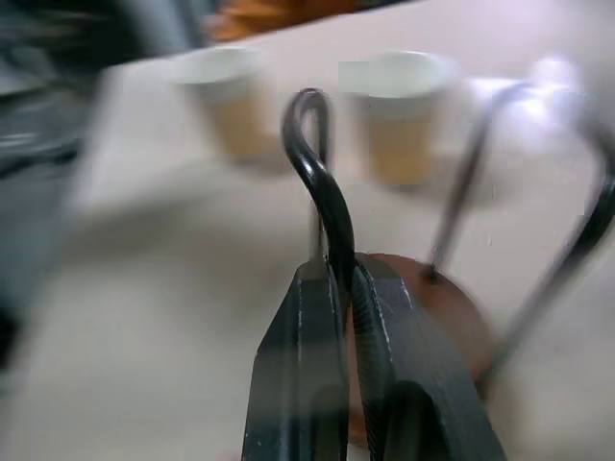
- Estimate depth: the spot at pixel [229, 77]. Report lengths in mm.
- The spot at pixel [229, 77] sits about 316 millimeters away.
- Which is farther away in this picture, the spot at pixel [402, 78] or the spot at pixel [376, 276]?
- That's the spot at pixel [402, 78].
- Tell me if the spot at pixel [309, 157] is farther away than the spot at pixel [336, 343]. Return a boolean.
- True
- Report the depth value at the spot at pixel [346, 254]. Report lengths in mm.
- The spot at pixel [346, 254] sits about 88 millimeters away.
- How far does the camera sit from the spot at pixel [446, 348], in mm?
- Approximately 64 millimeters.
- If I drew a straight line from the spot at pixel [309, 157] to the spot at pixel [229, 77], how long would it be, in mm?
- It comes to 264 millimeters.
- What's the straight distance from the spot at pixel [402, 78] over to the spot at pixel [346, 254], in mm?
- Approximately 246 millimeters.
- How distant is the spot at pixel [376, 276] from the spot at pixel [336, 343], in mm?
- I get 19 millimeters.
